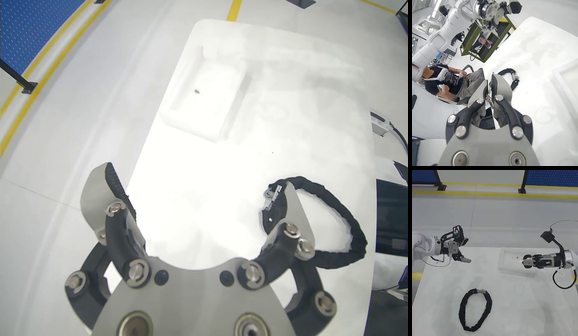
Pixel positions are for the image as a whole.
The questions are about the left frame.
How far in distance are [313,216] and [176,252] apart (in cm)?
31.4

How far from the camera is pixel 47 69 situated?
1.41 meters

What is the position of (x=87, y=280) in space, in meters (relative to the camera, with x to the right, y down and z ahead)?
(-0.049, 0.050, 0.065)

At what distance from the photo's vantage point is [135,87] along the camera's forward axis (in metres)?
1.25

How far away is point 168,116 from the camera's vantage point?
1.244 feet

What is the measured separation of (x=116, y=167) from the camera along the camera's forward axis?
3.406ft

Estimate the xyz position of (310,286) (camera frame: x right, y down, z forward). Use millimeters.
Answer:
(53, 53, 66)

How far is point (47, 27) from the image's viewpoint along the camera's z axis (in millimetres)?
1333

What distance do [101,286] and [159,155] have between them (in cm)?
34.0

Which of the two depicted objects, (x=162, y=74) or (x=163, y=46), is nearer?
(x=162, y=74)

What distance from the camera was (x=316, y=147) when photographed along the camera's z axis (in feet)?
1.24

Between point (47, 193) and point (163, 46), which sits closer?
point (47, 193)

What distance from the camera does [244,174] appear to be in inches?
14.49

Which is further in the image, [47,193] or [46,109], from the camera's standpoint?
[46,109]

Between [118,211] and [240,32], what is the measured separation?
0.69m

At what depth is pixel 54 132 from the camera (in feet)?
3.81

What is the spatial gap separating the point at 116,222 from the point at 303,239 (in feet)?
0.33

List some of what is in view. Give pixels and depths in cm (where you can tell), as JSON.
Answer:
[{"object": "lock", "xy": [322, 216], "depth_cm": 33.1}, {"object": "cable", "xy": [400, 134]}]
